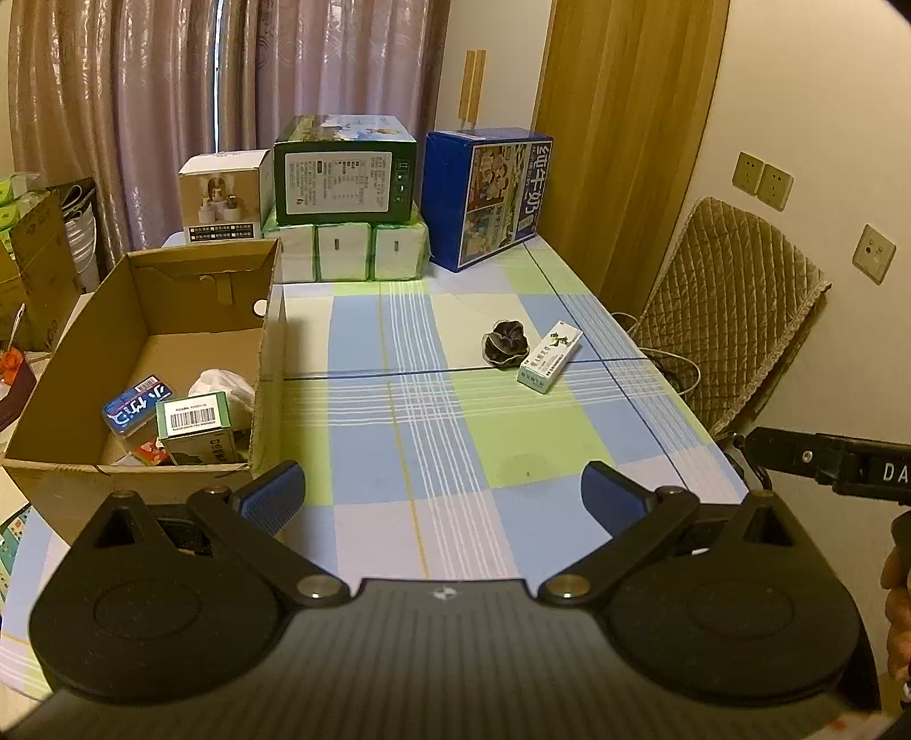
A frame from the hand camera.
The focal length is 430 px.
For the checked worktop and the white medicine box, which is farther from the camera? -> white medicine box
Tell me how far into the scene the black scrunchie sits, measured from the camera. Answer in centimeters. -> 52.4
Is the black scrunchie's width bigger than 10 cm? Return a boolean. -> false
